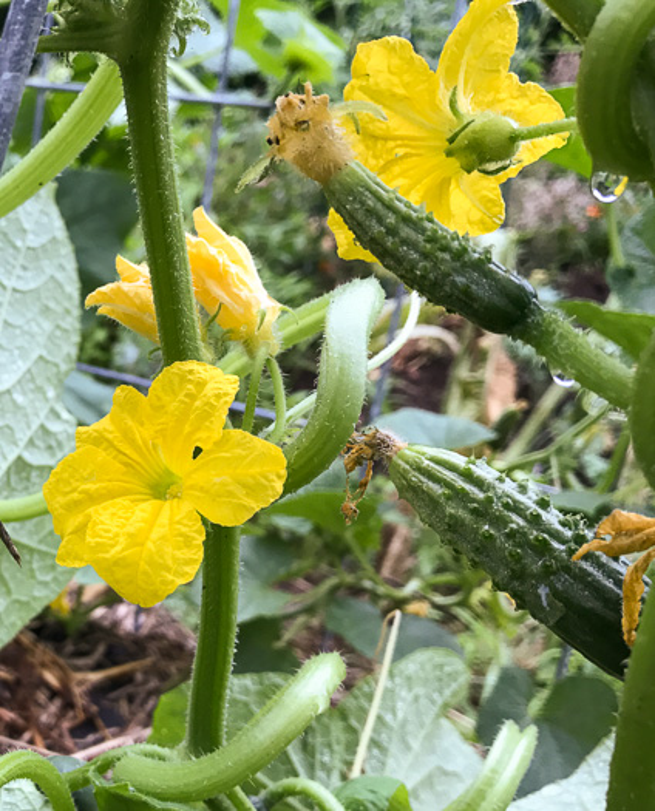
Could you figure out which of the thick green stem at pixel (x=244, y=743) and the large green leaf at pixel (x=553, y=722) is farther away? My answer is the large green leaf.
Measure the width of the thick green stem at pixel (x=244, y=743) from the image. Probably around 0.9 cm.
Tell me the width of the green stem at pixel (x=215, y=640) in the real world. 0.8 cm, roughly.
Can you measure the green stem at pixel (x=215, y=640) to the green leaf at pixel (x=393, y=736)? About 14.3 cm, straight-line.
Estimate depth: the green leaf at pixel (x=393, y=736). The depth is 40.3 cm.
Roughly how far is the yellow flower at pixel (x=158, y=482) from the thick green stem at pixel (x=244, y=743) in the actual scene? My estimate is 5.9 cm.
